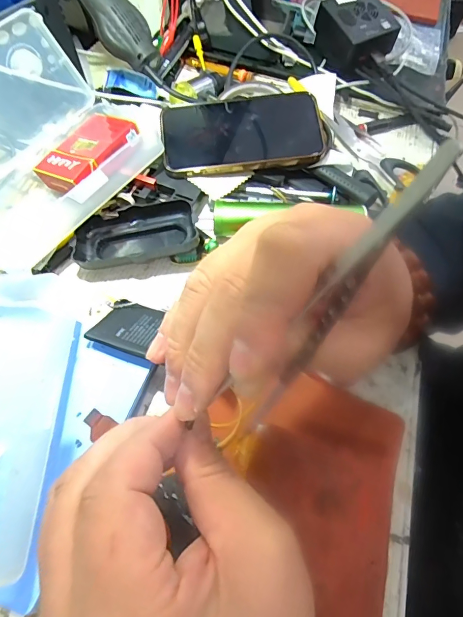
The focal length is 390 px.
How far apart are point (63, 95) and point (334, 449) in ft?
1.388

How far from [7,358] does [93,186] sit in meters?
0.152

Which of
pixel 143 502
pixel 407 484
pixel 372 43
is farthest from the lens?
pixel 372 43

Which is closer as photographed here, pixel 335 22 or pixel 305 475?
pixel 305 475

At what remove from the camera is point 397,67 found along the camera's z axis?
0.492 m

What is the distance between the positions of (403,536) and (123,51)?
0.492m

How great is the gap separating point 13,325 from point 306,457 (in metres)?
0.239

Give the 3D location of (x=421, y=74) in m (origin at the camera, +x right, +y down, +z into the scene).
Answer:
(0.252, -0.311, 0.494)

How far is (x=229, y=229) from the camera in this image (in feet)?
1.203

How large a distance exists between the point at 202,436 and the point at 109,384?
14.9 centimetres

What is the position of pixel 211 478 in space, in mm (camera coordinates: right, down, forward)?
(-8, 66, 157)

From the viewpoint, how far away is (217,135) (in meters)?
0.390

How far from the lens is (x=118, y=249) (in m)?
0.369

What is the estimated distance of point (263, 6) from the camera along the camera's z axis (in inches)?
19.69

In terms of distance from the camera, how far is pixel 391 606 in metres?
0.260

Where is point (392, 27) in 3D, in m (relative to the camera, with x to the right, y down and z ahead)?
(0.192, -0.335, 0.443)

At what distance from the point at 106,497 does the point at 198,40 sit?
1.742ft

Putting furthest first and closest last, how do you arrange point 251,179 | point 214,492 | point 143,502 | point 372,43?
1. point 372,43
2. point 251,179
3. point 214,492
4. point 143,502

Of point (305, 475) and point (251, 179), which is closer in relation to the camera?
point (305, 475)

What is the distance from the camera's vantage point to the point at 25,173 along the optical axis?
394 mm

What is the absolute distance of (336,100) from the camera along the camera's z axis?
479 millimetres

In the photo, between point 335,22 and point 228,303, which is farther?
point 335,22

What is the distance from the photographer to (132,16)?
39.2cm
